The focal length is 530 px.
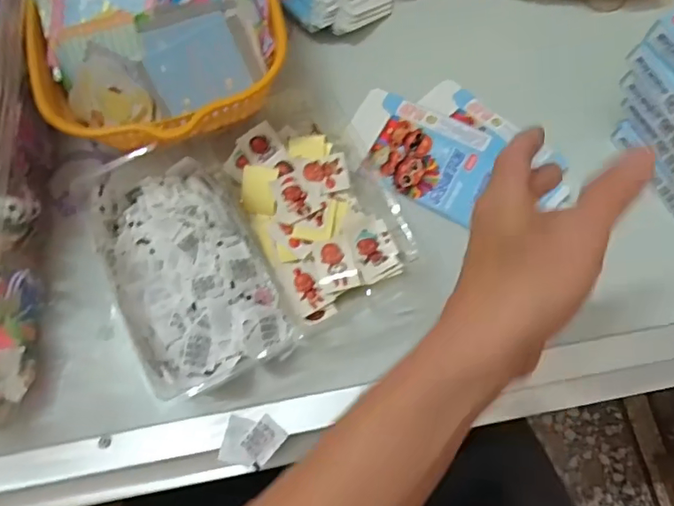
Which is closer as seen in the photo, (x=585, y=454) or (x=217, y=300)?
(x=217, y=300)

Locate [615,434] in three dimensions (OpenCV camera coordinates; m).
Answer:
(0.531, 0.346, 1.034)

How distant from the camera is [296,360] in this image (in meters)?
0.402

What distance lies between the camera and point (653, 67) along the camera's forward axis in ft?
1.254

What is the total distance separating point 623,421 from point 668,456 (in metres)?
0.089

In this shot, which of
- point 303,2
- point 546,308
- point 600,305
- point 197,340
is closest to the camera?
point 546,308

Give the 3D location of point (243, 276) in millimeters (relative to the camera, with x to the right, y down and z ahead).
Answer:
(-72, 17, 403)

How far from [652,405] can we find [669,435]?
0.060 metres

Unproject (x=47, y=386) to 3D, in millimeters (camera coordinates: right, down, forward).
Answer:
(-224, 103, 407)

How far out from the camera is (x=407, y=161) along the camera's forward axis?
0.452 metres

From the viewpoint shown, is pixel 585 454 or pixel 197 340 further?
pixel 585 454

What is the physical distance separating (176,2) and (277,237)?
19.4 cm

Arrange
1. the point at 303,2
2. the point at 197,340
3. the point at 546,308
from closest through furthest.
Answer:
the point at 546,308, the point at 197,340, the point at 303,2

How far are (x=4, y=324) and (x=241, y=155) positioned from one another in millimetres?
216

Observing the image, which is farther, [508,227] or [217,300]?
[217,300]

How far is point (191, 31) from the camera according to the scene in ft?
1.304

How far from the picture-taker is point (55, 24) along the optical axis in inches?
16.76

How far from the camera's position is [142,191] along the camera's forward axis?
1.376 ft

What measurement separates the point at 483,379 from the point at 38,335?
34.3 centimetres

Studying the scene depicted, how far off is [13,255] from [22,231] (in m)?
0.023

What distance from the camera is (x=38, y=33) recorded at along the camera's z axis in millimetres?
416

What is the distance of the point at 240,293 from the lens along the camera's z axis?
397mm

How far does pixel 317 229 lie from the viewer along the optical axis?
417 mm
